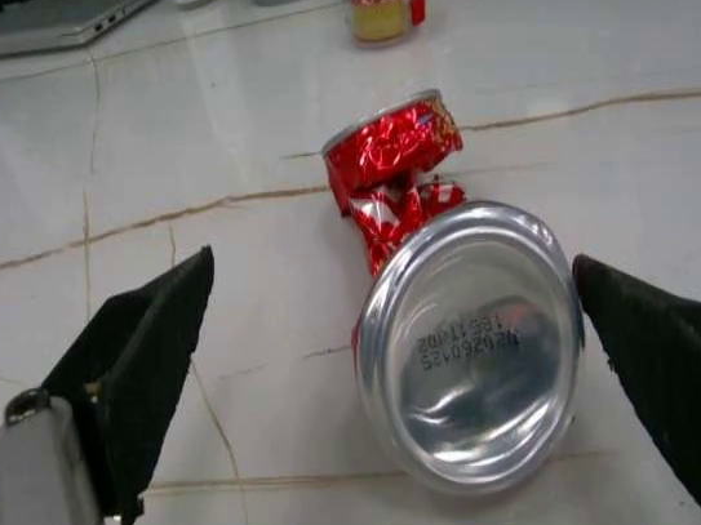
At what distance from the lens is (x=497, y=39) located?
0.27 metres

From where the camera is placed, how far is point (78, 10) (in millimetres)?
522

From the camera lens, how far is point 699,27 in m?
0.23

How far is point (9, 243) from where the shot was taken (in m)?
0.23

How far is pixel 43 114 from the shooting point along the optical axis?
1.138 feet

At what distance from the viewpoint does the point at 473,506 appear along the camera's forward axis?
0.343 ft

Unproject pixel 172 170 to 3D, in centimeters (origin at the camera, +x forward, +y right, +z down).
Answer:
(24.1, -10.4, -4.0)

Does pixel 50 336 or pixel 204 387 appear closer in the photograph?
pixel 204 387

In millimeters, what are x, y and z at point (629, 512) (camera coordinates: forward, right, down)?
(97, 65, 44)

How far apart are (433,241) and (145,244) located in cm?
15.4

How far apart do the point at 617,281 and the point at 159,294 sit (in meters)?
0.11

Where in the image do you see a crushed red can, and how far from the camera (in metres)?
(447, 299), 0.107 metres

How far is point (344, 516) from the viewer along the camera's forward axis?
0.11 meters

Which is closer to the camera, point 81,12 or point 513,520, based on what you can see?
point 513,520

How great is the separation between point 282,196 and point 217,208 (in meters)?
0.03

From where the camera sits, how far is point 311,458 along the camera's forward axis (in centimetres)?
11.9

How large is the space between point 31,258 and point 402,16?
253mm

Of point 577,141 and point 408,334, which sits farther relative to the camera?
point 577,141
